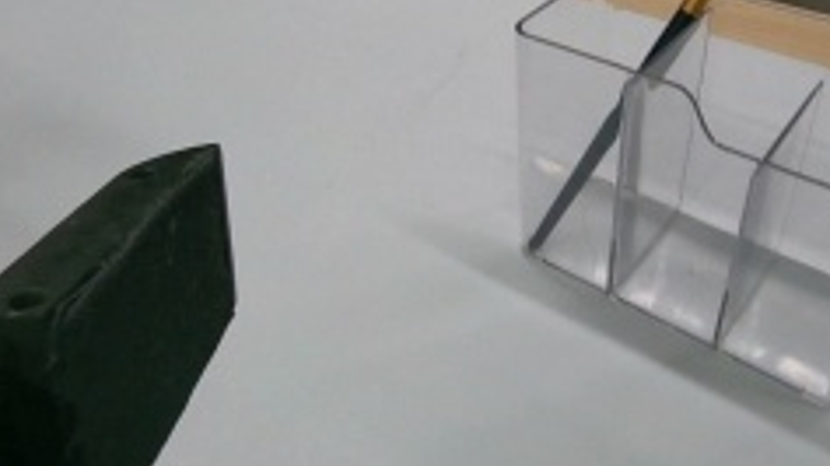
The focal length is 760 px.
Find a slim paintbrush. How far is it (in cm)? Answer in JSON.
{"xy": [695, 1], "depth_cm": 25.4}
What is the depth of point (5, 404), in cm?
6.1
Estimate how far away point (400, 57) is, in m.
0.426
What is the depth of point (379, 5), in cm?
47.9
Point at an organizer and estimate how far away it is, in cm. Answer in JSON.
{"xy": [709, 225], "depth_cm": 23.2}
